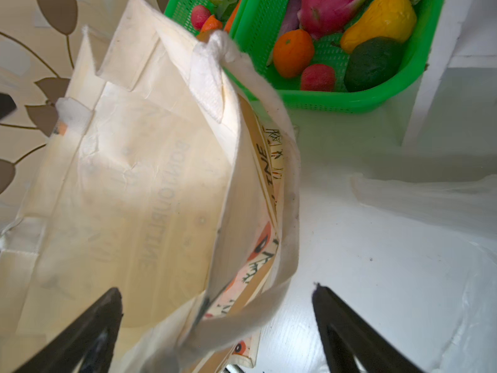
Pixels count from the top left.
Operator: Quick one: gripper-relative move to the dragon fruit at (325, 14), all three components?
A) 6.4in left / 5.9in up / 12.7in forward B) 6.4in right / 5.9in up / 12.7in forward C) 6.4in left / 5.9in down / 12.7in forward D) 6.4in right / 5.9in down / 12.7in forward
Robot: B
